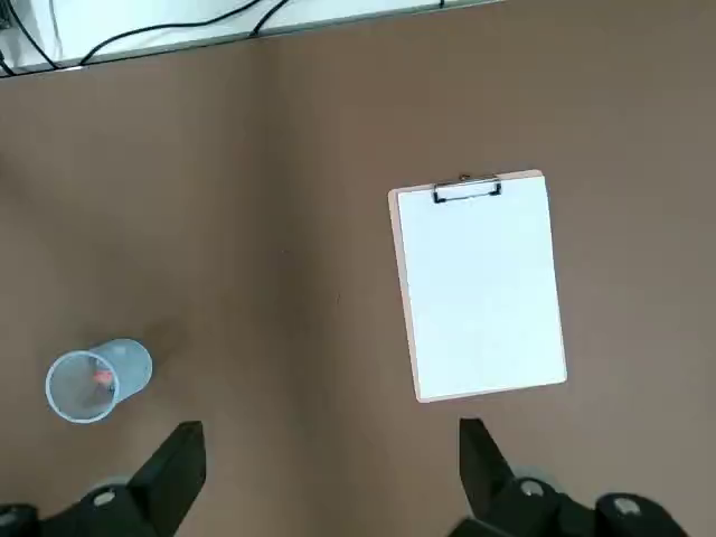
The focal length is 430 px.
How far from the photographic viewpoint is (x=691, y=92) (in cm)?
61.4

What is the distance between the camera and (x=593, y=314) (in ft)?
2.050

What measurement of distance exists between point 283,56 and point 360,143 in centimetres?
16.5

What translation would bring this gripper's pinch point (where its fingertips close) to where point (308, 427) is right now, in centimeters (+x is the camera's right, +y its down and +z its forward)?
(-6.6, 17.5, 47.3)

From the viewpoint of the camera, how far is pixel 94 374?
57.9 cm

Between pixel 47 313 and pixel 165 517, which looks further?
pixel 47 313

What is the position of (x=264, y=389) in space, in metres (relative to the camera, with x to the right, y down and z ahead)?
(-0.137, 0.173, 0.627)

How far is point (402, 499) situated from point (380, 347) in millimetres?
228

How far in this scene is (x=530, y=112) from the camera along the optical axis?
61.5 cm

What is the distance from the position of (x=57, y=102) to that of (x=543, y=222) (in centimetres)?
71.4

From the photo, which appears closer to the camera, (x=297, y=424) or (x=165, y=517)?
(x=165, y=517)

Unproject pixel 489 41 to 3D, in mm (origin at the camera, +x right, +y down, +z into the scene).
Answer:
(185, -325, 611)

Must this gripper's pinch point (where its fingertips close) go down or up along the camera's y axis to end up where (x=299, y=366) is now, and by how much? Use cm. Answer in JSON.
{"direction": "down", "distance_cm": 8.4}

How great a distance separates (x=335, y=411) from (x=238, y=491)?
0.610 ft

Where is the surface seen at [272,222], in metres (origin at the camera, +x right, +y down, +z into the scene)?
(-0.124, -0.069, 0.619)

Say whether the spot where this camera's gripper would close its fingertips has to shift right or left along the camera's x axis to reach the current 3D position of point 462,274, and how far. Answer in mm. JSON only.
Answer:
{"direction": "right", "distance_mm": 156}

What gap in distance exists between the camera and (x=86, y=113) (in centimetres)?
61.3

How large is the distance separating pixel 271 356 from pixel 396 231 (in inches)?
10.03

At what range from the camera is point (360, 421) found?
0.629m

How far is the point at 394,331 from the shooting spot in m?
0.625

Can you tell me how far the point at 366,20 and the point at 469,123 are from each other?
20.7 centimetres

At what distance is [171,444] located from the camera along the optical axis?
122mm

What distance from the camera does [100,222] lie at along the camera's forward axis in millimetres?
618

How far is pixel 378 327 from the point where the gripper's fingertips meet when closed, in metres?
0.471
